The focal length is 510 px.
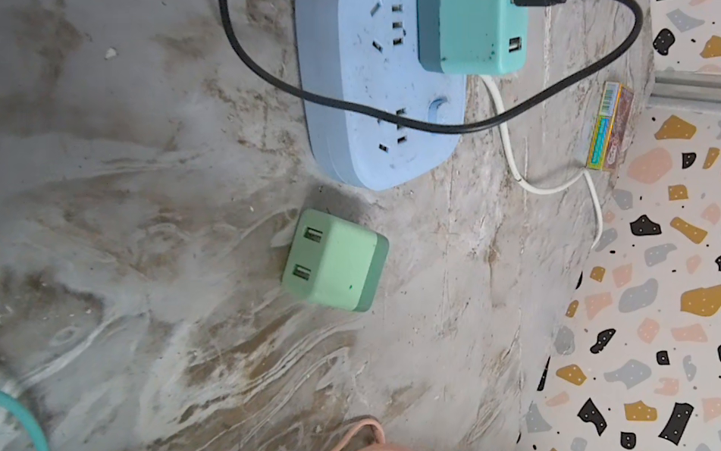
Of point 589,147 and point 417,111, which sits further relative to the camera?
point 589,147

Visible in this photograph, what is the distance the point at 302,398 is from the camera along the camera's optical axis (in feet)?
0.95

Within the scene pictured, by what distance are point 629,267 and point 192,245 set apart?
64.9 centimetres

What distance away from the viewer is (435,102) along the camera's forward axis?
0.896ft

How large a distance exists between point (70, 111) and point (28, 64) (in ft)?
0.05

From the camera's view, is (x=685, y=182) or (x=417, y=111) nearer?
(x=417, y=111)

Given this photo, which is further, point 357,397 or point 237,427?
point 357,397

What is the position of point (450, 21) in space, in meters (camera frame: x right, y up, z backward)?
(0.042, 0.084, -0.236)

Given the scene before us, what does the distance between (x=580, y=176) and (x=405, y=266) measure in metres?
0.32

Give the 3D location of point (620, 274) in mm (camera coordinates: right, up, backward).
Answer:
(376, -66, -686)

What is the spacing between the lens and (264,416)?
0.887 feet

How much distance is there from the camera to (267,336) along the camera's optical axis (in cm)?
26.2

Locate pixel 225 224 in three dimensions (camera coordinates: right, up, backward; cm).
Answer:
(-5.6, -0.2, -23.3)

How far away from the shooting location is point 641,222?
2.287 feet

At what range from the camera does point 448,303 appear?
39.2 centimetres

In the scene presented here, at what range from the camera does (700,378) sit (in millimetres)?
590

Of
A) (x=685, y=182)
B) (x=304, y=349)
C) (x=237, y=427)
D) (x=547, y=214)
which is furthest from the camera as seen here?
(x=685, y=182)

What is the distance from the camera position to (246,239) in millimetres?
241

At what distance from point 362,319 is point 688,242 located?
56.9 centimetres

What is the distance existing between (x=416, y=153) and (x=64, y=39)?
0.15m

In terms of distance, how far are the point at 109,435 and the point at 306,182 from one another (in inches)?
5.17

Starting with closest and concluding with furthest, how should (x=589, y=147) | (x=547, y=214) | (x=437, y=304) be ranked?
1. (x=437, y=304)
2. (x=547, y=214)
3. (x=589, y=147)

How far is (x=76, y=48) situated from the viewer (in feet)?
0.60
